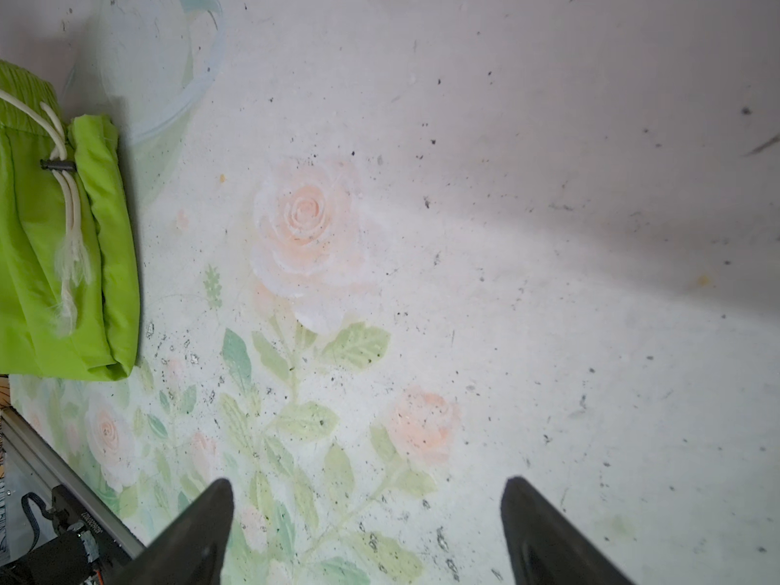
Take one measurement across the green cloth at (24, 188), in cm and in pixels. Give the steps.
Actual size ≈ 29.0 cm
Endpoints: (24, 70), (24, 373)
Size in the image = 373 - 70 = 303 px
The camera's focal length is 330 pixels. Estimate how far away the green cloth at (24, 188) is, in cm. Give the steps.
Distance = focal length * actual size / size in the image = 330 * 29.0 / 303 = 31.6 cm
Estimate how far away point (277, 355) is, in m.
0.257
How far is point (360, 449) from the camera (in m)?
0.230
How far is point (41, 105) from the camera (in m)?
0.297
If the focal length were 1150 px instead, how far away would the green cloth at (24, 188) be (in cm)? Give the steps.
Distance = focal length * actual size / size in the image = 1150 * 29.0 / 303 = 110.1 cm
